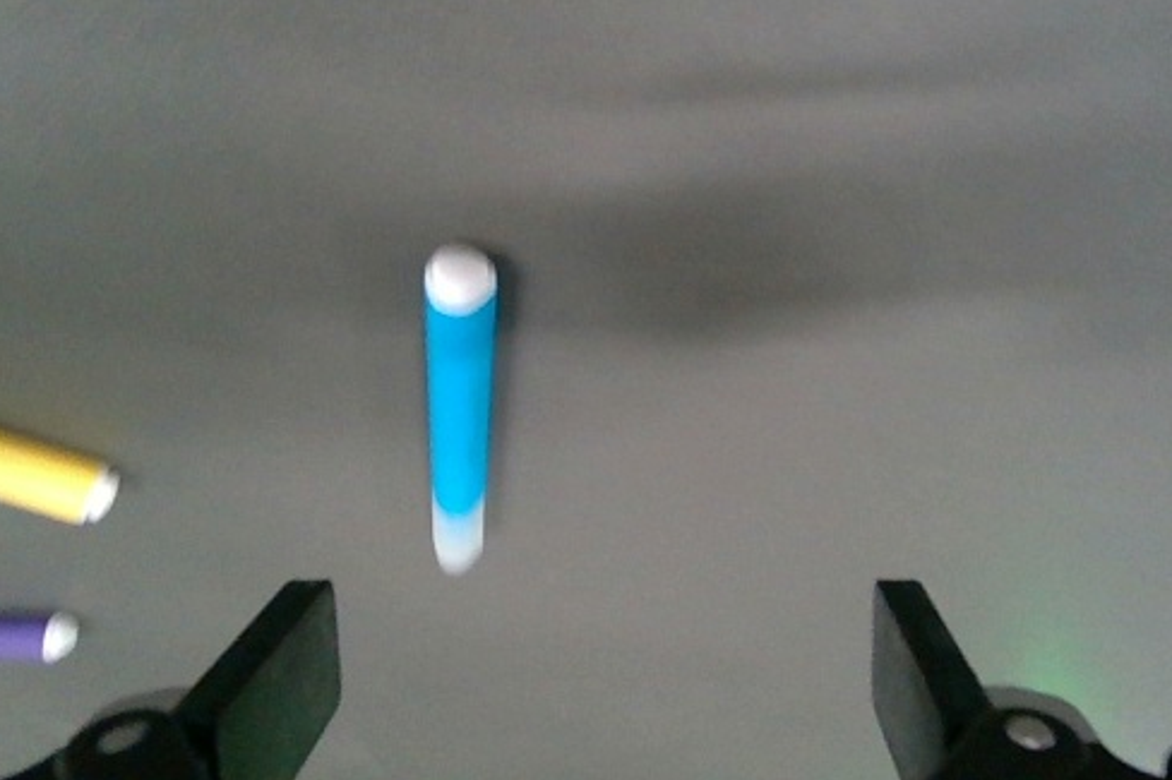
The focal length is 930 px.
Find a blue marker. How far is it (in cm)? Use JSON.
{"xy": [462, 277], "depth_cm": 20.2}
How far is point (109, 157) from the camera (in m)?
0.189
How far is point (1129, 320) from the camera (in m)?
0.203
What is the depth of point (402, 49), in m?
0.165
